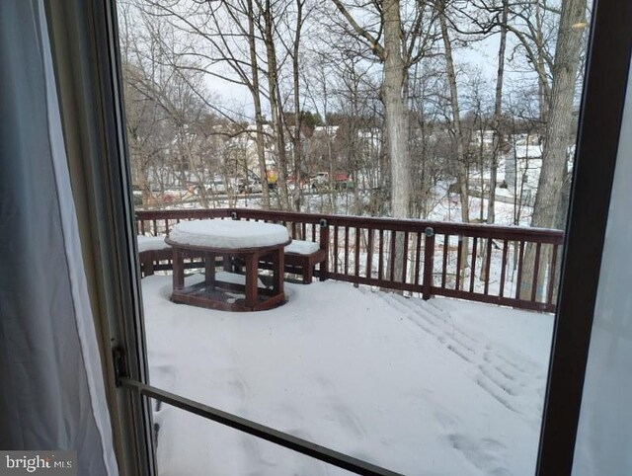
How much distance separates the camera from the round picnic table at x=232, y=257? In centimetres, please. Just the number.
504.8
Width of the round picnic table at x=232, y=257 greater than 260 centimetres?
no
